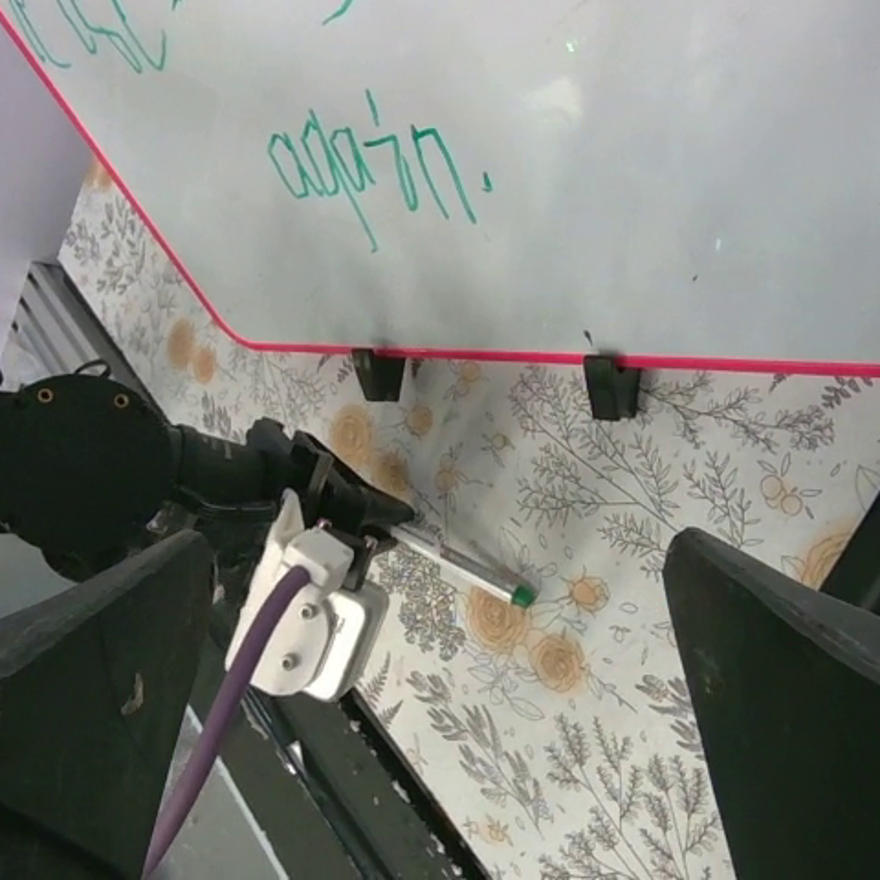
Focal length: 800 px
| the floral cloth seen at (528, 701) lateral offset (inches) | 1.7 to the right |
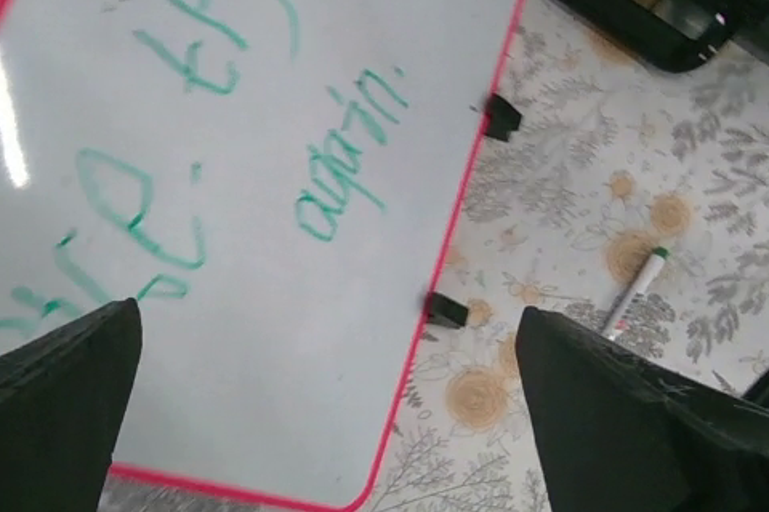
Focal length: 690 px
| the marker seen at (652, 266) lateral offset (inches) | 8.6 to the right |
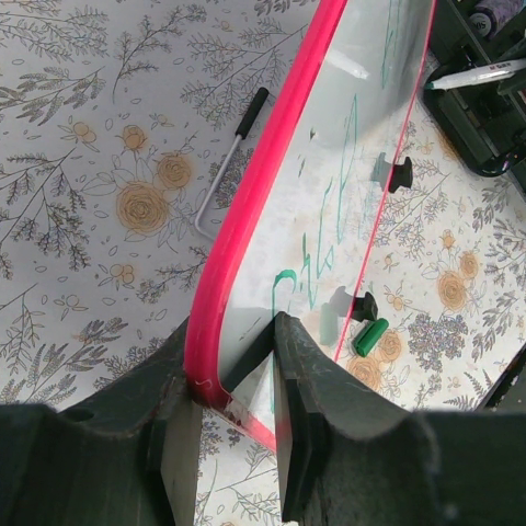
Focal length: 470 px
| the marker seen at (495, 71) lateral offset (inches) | 6.4 to the right |
